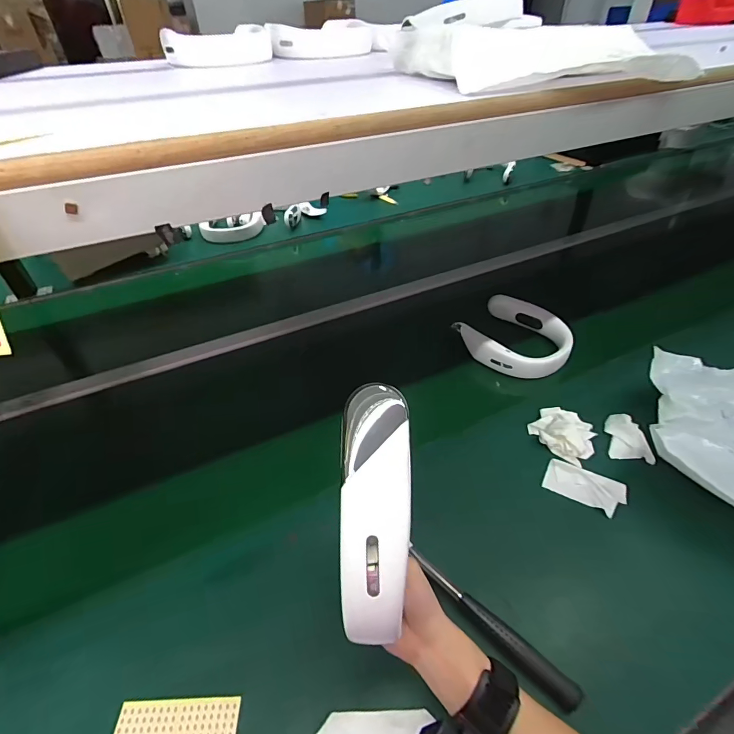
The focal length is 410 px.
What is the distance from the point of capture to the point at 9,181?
0.804 ft

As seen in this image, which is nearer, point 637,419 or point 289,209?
point 637,419

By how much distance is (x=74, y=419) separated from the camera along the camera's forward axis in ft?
2.266

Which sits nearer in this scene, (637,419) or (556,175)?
(637,419)

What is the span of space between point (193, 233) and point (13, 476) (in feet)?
2.762

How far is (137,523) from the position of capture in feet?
2.151

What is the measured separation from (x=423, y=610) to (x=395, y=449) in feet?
0.592

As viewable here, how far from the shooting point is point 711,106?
43.8 cm

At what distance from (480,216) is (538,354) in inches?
26.49

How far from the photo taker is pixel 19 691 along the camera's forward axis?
409mm

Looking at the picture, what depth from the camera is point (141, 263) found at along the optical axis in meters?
1.131

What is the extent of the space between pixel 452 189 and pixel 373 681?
146.9 centimetres

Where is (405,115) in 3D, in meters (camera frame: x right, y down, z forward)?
(0.030, -0.197, 0.319)

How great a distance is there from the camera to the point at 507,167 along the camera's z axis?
1468 mm

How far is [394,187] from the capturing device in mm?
1512

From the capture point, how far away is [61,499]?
64.1 centimetres

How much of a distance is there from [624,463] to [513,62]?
1.677 ft

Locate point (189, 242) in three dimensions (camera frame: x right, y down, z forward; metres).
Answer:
(-0.539, -0.377, 1.238)

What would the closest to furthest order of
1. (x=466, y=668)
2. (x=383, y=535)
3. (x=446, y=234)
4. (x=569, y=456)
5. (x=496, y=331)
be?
(x=383, y=535), (x=466, y=668), (x=569, y=456), (x=496, y=331), (x=446, y=234)

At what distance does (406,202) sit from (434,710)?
53.21 inches

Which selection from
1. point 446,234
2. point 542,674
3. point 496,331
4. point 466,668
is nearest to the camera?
point 466,668

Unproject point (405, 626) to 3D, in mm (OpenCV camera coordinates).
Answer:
(36, 237, 374)
